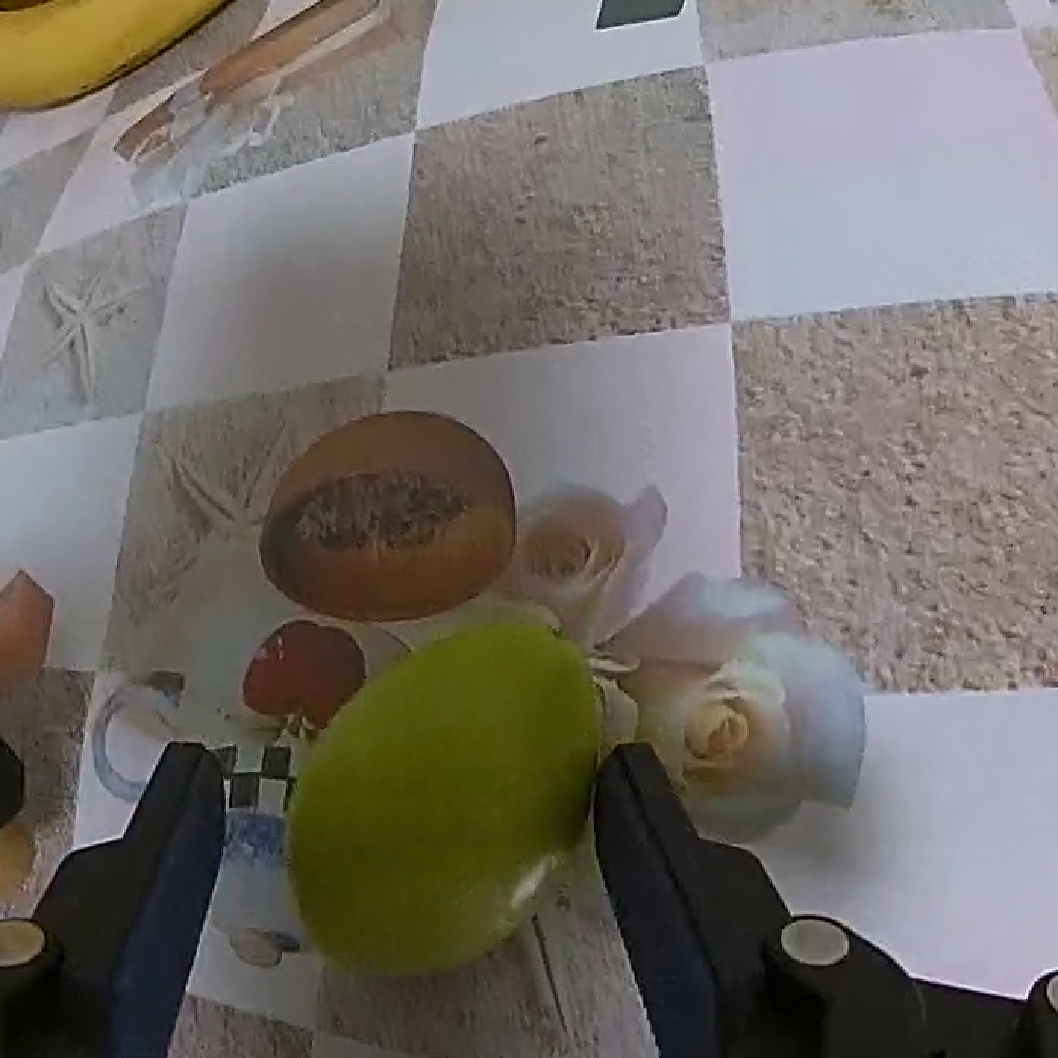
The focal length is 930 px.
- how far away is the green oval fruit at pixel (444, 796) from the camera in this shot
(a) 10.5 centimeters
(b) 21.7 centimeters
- a
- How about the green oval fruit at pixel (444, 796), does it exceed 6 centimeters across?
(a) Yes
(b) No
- b
